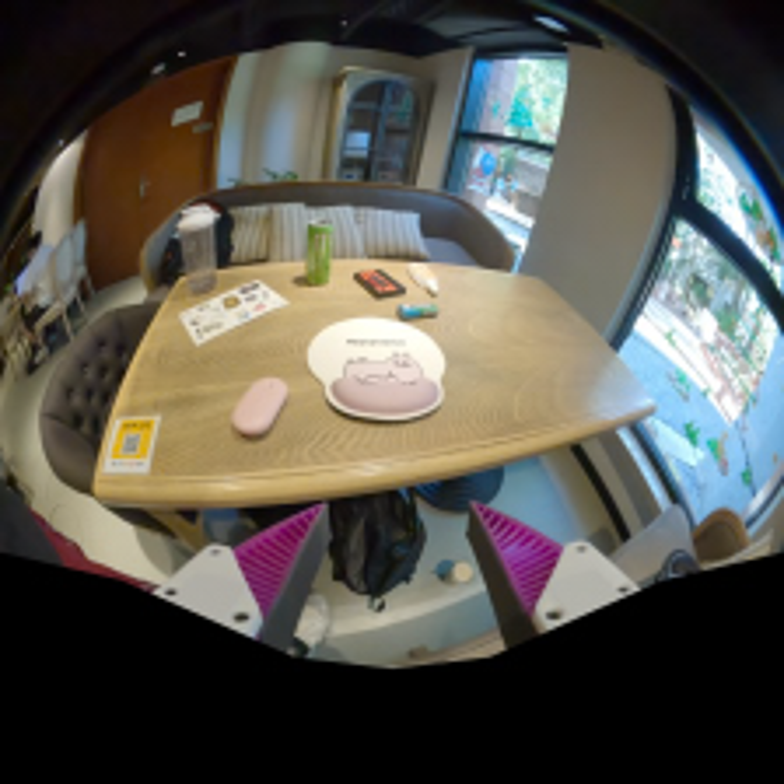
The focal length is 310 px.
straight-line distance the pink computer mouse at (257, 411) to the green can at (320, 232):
41 centimetres
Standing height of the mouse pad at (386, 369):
2 centimetres
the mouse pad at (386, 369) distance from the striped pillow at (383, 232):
116 centimetres
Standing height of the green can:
14 centimetres
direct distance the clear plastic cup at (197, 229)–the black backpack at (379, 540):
90 centimetres
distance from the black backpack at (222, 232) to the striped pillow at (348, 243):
65 centimetres
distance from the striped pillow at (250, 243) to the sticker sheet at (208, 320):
96 centimetres
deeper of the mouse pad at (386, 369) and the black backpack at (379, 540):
The black backpack
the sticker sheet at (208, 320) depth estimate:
52 centimetres
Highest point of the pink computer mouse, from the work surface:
2 centimetres
